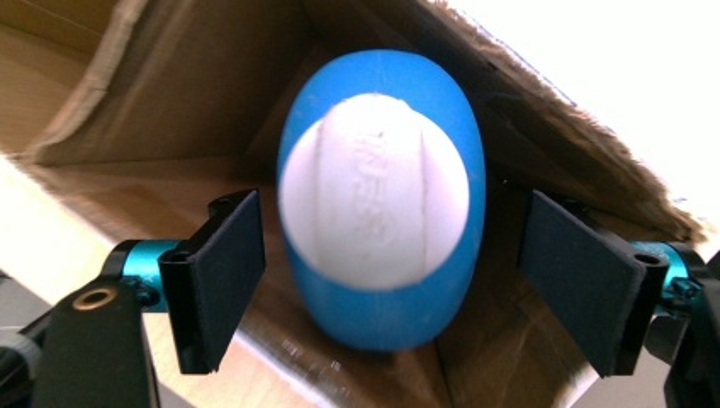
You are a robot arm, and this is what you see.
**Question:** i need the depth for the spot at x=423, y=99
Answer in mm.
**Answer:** 81 mm from the camera.

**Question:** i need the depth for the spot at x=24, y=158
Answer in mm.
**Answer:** 93 mm from the camera.

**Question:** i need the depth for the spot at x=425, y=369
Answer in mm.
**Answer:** 148 mm from the camera.

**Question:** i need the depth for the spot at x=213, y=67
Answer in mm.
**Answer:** 142 mm from the camera.

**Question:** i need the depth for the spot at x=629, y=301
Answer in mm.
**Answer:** 65 mm from the camera.

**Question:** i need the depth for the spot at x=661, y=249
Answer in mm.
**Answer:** 74 mm from the camera.

